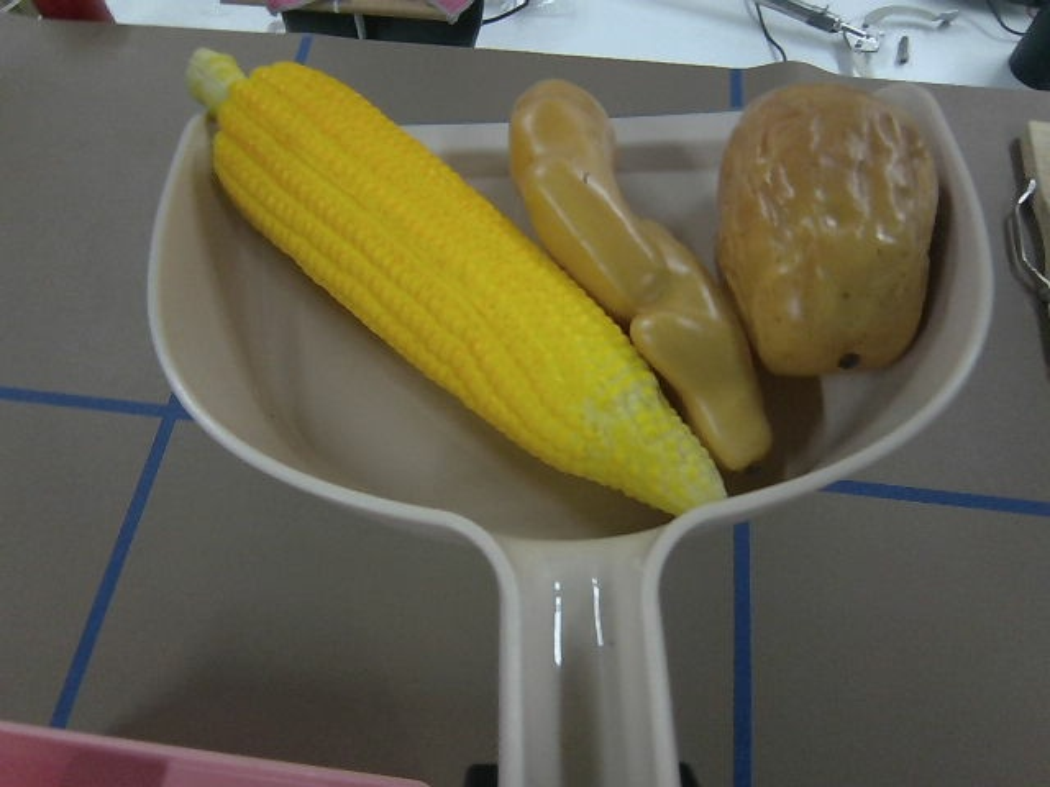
the potato located at (x=829, y=172) longest visible dimension: 6.8 cm
